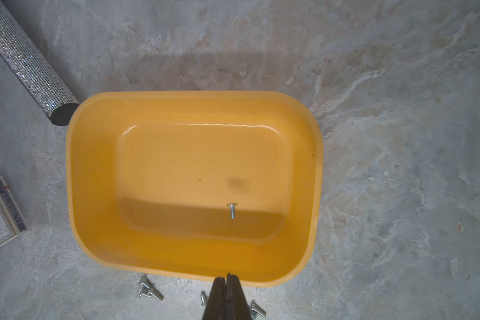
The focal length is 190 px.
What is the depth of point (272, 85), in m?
0.22
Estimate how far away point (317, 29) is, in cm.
20.8
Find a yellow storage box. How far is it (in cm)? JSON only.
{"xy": [73, 172], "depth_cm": 19.8}
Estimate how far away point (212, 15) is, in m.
0.22
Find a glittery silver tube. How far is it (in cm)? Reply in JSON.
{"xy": [20, 55], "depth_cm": 22.6}
